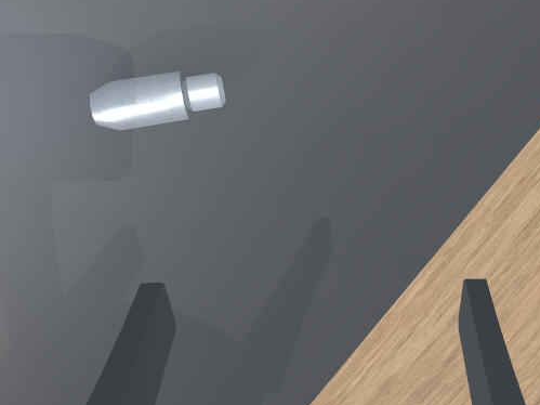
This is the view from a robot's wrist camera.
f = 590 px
**Question:** Along the gripper's pointing direction, would the plug lie beyond a 66 mm advance?
[A] No [B] Yes
**Answer:** [B]

**Question:** how much further does the gripper need to advance to be level with pixel (347, 327)
[A] 190 mm [B] 95 mm
**Answer:** [B]

**Question:** To grab the plug, do I steer left or right?
[A] left [B] right
**Answer:** [A]

**Question:** Estimate depth: pixel (65, 68).
[A] 344 mm [B] 207 mm
**Answer:** [B]

**Question:** Sideways, where's pixel (347, 327) compared to the fingertips? Report lengths in mm.
**Answer:** right: 8 mm

**Question:** Side of pixel (65, 68) with respect to the end effector: left or right?
[A] right [B] left
**Answer:** [B]

